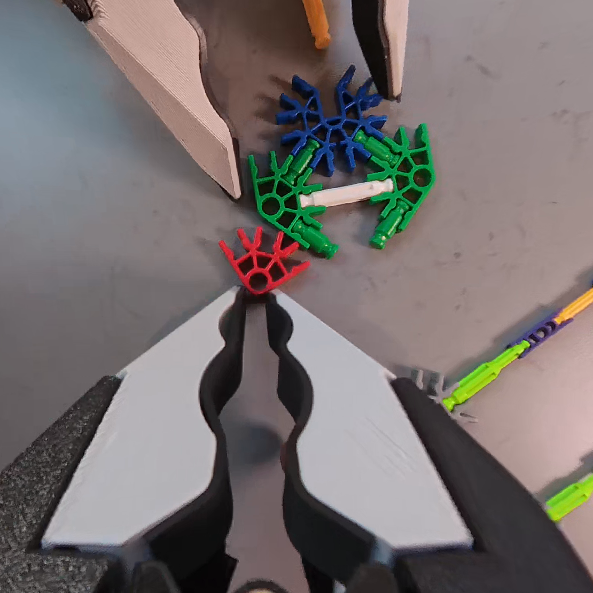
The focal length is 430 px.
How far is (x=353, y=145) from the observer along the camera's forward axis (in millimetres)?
157

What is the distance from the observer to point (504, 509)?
0.225 feet

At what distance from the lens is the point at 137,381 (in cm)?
9.0

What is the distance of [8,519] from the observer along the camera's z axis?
5.9 centimetres

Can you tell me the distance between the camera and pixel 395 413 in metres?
0.087

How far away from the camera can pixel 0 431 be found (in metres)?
0.142

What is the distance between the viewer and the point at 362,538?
0.062 metres

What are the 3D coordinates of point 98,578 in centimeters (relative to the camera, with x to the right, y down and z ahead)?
(-2.7, 3.9, 5.3)

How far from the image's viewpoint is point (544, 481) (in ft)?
0.524

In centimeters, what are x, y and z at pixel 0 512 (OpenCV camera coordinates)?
(-4.7, 3.4, 6.0)

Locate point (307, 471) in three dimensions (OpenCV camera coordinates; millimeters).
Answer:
(1, 31, 72)

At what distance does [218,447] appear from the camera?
0.076 meters
